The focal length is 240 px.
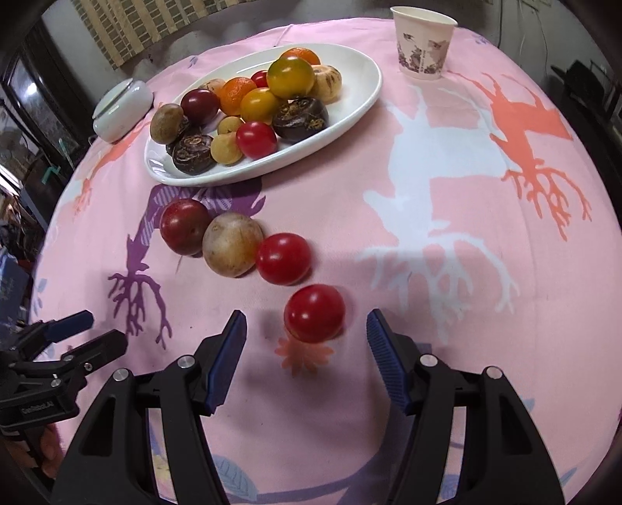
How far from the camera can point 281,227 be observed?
0.529 feet

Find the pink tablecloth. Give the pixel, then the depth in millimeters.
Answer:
(447, 272), 125 millimeters

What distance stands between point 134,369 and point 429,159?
29.2 cm

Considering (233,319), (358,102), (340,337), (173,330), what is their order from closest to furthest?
(233,319) < (340,337) < (173,330) < (358,102)

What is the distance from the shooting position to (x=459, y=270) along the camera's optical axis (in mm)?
123

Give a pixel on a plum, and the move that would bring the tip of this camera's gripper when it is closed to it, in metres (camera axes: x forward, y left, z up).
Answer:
[185,226], offset (0.012, 0.082, 0.055)

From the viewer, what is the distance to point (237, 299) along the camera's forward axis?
149 millimetres

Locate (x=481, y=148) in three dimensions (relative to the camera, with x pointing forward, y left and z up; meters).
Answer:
(0.144, -0.142, 0.087)

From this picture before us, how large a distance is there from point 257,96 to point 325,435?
0.829 ft

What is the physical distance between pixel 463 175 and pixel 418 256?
77mm

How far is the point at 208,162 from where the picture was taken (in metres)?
0.18

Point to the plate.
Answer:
(366, 97)

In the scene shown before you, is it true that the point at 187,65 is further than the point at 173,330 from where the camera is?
Yes

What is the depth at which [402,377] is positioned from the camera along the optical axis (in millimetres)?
69

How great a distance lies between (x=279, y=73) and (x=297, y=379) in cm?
21.6

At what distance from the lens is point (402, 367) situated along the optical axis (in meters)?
0.07

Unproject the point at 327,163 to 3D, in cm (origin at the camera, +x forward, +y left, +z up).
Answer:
(17.3, -1.5, 7.0)

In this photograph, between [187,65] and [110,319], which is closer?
[110,319]

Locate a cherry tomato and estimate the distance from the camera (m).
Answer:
[314,313], 0.114 m

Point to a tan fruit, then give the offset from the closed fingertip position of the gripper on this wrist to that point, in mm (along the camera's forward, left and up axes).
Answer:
(232, 244), offset (4, 45, 42)

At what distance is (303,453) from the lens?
10.5 centimetres

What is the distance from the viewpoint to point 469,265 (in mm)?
122
